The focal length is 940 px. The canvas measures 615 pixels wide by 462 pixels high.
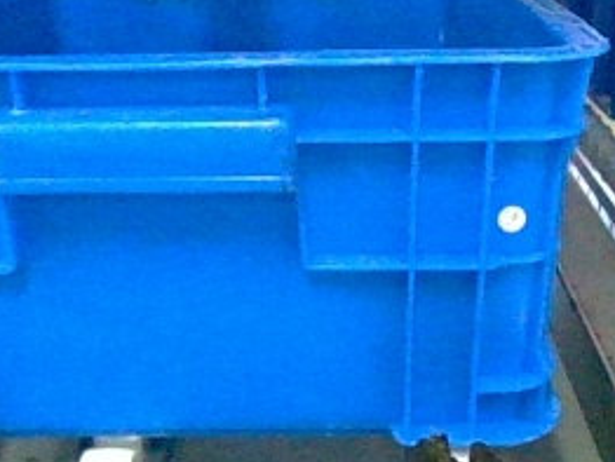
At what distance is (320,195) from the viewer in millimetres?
335

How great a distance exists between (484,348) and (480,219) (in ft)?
0.184

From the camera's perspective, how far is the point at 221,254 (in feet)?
1.131

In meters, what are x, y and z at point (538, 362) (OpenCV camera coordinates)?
(0.091, 0.052, 0.365)

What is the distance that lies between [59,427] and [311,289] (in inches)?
4.88

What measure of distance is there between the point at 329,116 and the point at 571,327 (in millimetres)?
208

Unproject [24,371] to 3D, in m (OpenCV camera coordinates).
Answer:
(-0.113, 0.057, 0.374)

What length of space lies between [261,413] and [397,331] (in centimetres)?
6.7

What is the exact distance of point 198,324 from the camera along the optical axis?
36.0 cm

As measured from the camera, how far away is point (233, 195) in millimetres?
332

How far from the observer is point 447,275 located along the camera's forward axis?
13.72 inches

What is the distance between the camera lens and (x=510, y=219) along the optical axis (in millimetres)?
337

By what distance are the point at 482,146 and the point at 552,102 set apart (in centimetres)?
2.8

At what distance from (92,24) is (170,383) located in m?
0.455

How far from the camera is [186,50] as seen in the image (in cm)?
75.7

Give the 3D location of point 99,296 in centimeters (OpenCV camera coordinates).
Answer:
(-7.9, 2.6, 35.6)

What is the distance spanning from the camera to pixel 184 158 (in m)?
0.312

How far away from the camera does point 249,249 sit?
0.343 meters
